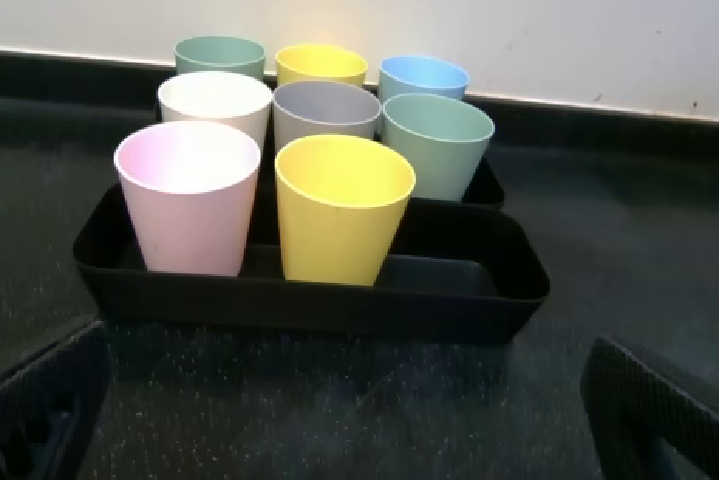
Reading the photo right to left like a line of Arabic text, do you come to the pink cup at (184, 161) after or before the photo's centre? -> after
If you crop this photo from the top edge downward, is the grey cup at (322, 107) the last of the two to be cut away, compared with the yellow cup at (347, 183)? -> no
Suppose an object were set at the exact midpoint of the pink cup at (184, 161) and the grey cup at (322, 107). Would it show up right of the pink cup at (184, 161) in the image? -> yes
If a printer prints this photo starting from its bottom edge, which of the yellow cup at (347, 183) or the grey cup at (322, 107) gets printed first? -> the yellow cup
